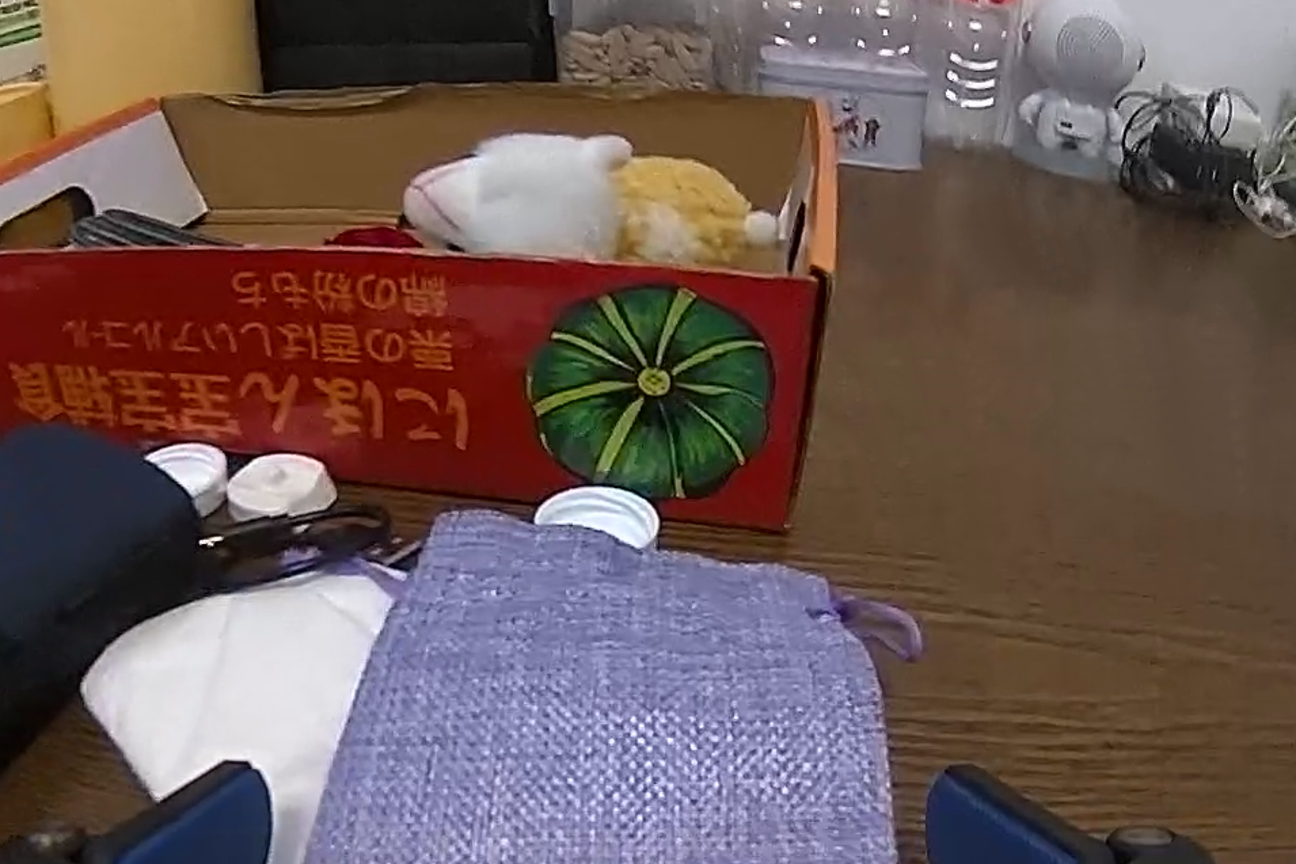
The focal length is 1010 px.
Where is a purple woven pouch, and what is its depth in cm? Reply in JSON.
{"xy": [611, 806], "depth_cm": 16.1}
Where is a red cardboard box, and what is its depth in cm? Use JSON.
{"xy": [430, 370], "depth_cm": 24.8}
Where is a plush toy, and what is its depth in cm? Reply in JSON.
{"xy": [520, 193], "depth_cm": 27.2}
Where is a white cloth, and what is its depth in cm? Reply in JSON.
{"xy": [257, 670], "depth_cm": 19.7}
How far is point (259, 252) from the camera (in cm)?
23.6
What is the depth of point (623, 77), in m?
0.575
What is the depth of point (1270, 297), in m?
0.438
